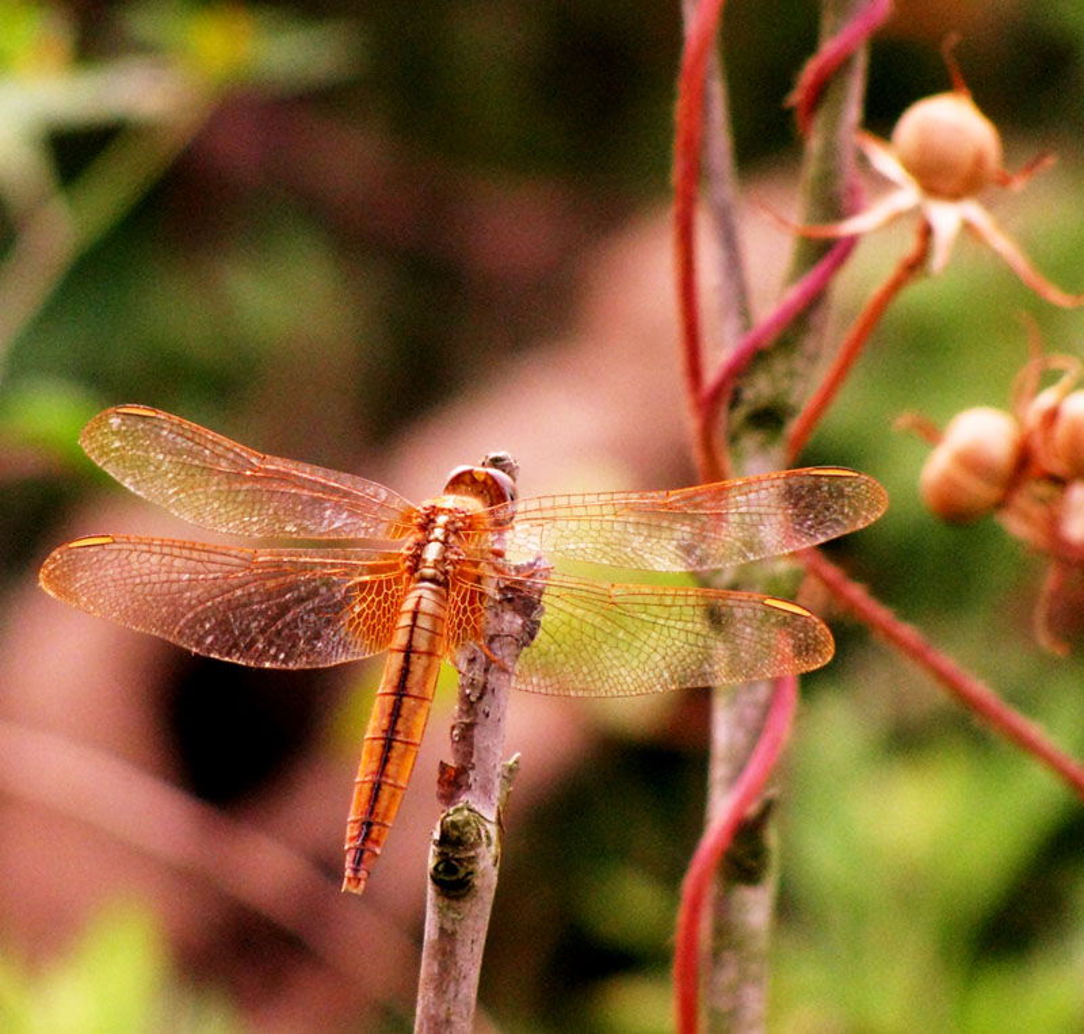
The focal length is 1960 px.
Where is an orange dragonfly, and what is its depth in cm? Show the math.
Pixel: (447, 582)
Endpoints: (48, 561), (827, 629)
Span in pixels = √((827 − 48)² + (629 − 561)²) = 782 px
True span ≈ 6.3 cm
Distance = focal length × true span ÷ span in pixels = 1960 × 6.3 ÷ 782 = 15.8 cm
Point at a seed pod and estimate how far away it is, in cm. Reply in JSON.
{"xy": [972, 465], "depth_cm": 14.4}
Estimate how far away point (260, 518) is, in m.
0.170
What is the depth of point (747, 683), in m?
0.138
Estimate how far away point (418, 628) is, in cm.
15.4
